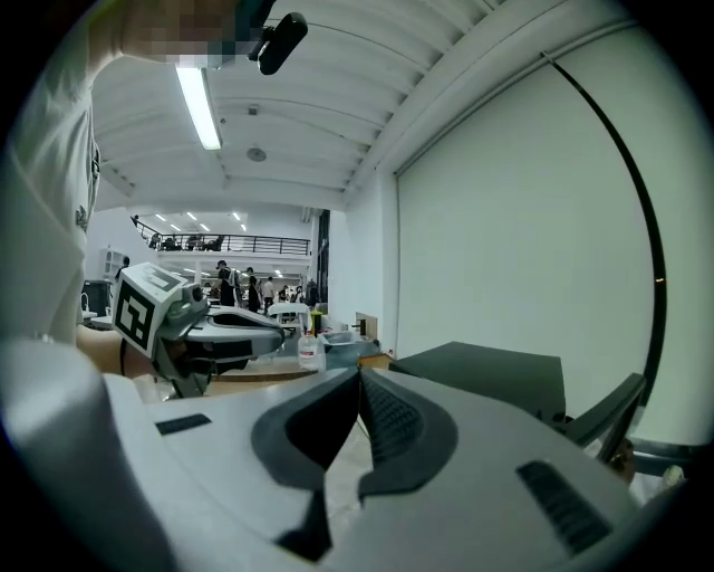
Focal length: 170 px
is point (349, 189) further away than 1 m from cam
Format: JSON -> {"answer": true}
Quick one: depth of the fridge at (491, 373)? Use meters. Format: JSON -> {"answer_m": 0.31}
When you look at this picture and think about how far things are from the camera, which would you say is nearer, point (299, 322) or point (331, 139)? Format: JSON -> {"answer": "point (331, 139)"}
